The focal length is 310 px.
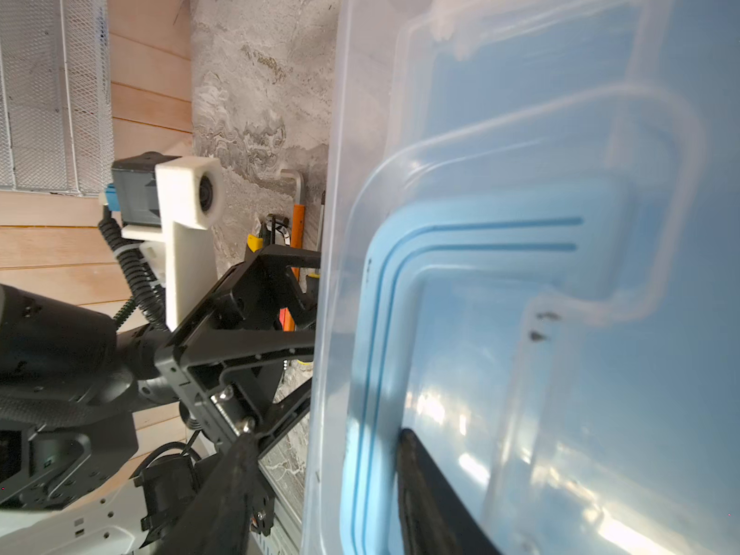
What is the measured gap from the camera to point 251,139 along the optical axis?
37.7 centimetres

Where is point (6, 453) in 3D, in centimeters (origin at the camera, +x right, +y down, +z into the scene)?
(-23.9, 10.9, 17.0)

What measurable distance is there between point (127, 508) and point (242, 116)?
0.470 metres

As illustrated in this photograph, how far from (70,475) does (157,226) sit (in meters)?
0.171

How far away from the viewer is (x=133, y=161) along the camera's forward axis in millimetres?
137

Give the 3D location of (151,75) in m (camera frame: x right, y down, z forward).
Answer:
(-0.408, -0.355, 0.516)

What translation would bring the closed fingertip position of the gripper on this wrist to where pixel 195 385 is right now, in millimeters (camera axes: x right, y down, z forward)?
(-62, -4, 36)

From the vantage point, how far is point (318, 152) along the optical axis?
0.292 m

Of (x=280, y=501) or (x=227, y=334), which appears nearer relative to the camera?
(x=227, y=334)

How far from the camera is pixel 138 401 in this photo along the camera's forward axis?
0.599ft

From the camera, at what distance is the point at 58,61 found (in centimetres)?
39.6

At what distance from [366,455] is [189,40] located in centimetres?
74.7

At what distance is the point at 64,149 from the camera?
1.370 ft

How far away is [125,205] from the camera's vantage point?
5.54 inches

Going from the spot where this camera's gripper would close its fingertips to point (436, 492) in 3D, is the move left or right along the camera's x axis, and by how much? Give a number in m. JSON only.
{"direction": "right", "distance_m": 0.031}

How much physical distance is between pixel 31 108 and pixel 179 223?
509 mm

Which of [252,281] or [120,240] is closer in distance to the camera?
[120,240]

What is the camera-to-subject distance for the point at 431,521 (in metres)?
0.070

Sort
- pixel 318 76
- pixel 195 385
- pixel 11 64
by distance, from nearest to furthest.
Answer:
pixel 195 385 → pixel 318 76 → pixel 11 64

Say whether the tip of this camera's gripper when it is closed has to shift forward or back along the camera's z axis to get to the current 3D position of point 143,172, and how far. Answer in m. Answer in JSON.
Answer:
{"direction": "forward", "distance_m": 0.041}

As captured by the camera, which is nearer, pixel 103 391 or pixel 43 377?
pixel 43 377

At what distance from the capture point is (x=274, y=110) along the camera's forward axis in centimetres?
33.7

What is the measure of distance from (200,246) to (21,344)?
3.72 inches

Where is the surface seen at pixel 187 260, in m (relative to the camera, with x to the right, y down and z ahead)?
(-0.101, -0.009, 0.158)

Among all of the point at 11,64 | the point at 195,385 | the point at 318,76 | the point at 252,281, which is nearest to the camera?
the point at 195,385

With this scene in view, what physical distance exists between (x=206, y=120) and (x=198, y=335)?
47.2cm

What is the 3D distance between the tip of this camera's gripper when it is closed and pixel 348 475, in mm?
18
